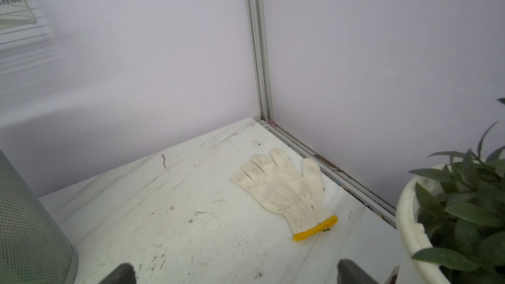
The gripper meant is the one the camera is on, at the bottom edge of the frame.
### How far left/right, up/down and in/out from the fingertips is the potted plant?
Right: 14.2 centimeters, then up: 0.4 centimeters, then forward: 3.7 centimeters

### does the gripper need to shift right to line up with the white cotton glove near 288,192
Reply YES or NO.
YES

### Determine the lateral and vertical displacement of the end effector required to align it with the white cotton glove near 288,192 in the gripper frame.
Right: 9.9 centimeters, then down: 14.1 centimeters

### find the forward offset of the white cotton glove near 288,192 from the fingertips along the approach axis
Approx. 23.8 centimeters

